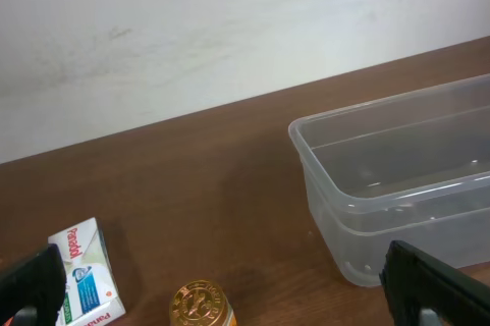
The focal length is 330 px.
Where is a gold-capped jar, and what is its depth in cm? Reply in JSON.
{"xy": [200, 307], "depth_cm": 21.9}
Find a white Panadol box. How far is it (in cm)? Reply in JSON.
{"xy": [94, 307], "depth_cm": 26.5}
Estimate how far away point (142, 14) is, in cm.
54.3
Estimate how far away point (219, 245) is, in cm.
33.2
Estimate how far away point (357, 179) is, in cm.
34.5
